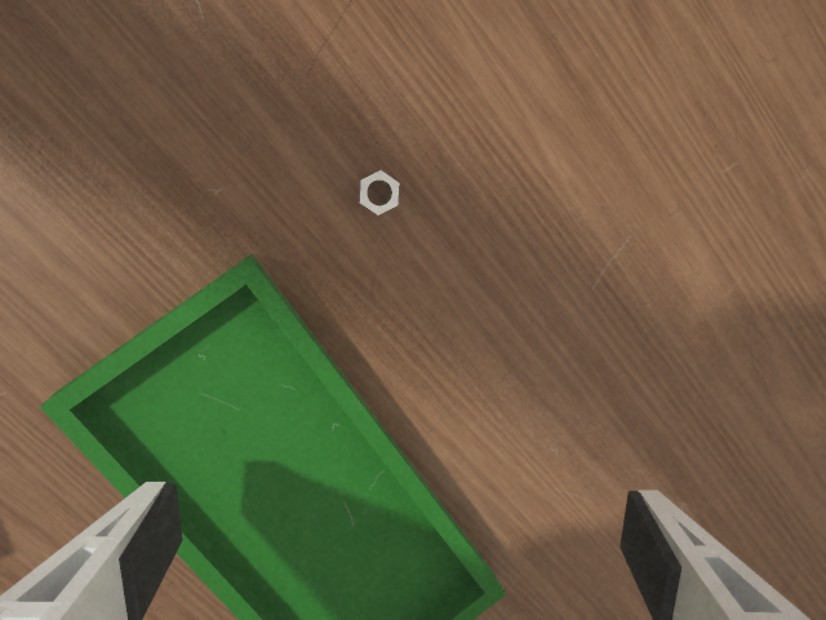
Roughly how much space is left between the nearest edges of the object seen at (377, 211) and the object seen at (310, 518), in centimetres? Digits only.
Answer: 3
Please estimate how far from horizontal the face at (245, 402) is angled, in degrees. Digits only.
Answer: 0
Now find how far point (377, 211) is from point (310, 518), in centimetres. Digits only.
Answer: 8
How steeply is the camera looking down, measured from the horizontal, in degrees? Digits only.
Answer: 74
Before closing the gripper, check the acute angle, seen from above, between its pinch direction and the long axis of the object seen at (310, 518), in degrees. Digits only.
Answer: 54
